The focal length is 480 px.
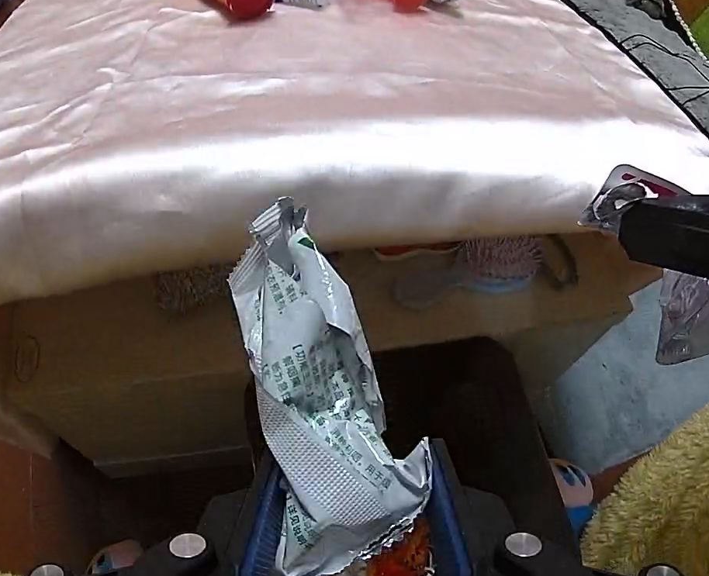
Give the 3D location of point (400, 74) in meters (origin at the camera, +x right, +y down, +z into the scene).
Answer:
(0.024, -0.116, 0.239)

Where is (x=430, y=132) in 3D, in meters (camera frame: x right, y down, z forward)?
(0.034, -0.071, 0.206)

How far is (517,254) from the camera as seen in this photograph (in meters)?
0.366

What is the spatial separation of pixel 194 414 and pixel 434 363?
0.188 metres

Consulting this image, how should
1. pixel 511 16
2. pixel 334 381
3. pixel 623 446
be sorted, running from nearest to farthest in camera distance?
pixel 334 381 → pixel 511 16 → pixel 623 446

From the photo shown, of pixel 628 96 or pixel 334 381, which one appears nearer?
pixel 334 381

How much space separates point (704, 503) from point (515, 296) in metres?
0.211

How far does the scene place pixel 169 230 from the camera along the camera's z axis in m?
0.173

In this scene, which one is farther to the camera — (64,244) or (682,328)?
(64,244)

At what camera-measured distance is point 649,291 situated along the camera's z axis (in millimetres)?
704

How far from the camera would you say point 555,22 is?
1.164 feet

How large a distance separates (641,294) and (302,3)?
688 millimetres

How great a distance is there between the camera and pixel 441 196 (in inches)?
7.75

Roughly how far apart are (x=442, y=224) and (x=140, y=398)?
9.40 inches

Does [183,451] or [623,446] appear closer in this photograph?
[183,451]

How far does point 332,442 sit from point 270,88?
0.179 meters

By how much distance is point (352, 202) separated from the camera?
18.9 centimetres

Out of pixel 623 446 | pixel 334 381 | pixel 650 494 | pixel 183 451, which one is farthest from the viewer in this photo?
pixel 623 446

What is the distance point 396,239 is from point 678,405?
63.5 cm

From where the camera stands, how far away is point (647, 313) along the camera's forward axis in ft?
2.212

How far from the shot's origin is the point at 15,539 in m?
0.384

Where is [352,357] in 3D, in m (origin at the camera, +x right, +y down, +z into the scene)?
(0.000, 0.017, 0.114)

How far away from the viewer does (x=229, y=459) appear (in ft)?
1.530
